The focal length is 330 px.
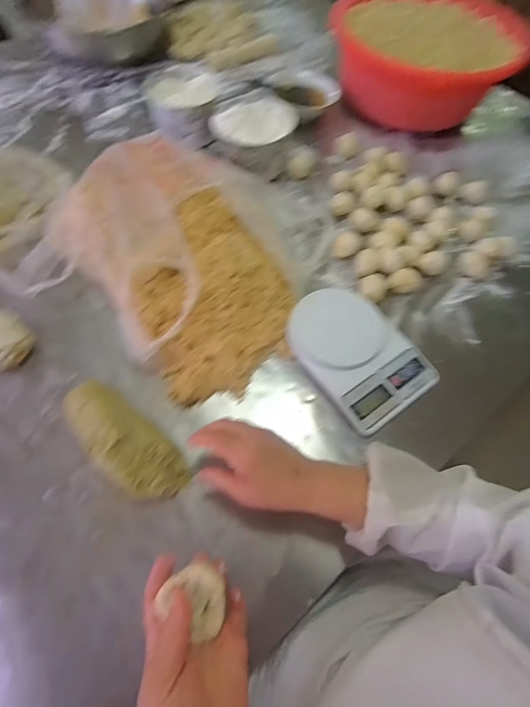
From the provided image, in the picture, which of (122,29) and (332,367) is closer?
(332,367)

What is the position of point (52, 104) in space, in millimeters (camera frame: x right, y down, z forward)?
(-500, -584, 785)

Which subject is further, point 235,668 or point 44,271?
point 44,271

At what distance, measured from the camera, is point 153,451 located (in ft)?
1.319

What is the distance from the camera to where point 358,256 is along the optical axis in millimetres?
590

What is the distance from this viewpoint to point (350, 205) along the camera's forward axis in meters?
0.636

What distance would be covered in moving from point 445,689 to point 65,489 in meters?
0.416

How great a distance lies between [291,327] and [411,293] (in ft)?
0.752

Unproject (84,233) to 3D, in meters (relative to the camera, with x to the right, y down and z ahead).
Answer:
(-0.267, -0.177, 0.492)

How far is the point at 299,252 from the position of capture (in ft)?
2.002

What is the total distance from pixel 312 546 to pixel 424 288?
0.439 meters

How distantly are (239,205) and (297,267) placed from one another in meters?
0.142

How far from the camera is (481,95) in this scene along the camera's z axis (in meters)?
0.704

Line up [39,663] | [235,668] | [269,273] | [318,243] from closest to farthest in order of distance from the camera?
[235,668] → [39,663] → [269,273] → [318,243]

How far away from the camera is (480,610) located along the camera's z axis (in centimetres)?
21.4

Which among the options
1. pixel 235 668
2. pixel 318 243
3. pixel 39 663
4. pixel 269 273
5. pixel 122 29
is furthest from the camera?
pixel 122 29

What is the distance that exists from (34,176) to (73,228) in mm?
141

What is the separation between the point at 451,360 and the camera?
1.787 ft

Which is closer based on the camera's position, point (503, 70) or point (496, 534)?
point (496, 534)

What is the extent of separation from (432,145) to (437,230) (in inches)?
14.14

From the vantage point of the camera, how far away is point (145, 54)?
900 millimetres

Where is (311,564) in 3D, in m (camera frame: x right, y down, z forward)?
(0.055, 0.249, 0.395)

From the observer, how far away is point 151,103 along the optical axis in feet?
2.185
